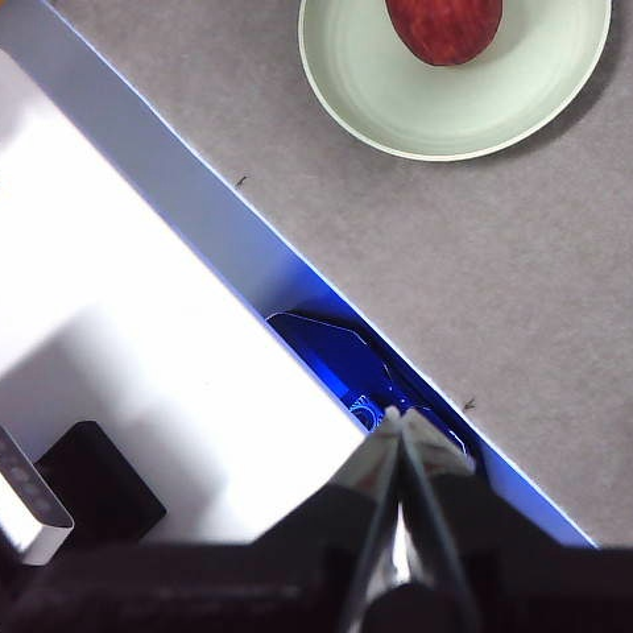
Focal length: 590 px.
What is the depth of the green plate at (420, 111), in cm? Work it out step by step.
Actual size ≈ 17.7 cm
Edge pixels: (309, 80), (586, 80)
Size in pixels = 586 - 309 = 277 px
Depth = focal length · actual size / size in pixels = 590 · 17.7 / 277 = 37.7 cm
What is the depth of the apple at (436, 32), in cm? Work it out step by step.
Actual size ≈ 6.0 cm
Edge pixels: (397, 32), (495, 32)
Size in pixels = 495 - 397 = 98 px
Depth = focal length · actual size / size in pixels = 590 · 6.0 / 98 = 36.1 cm
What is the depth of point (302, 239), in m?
0.405
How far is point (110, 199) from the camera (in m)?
0.430
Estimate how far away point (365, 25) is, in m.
0.420
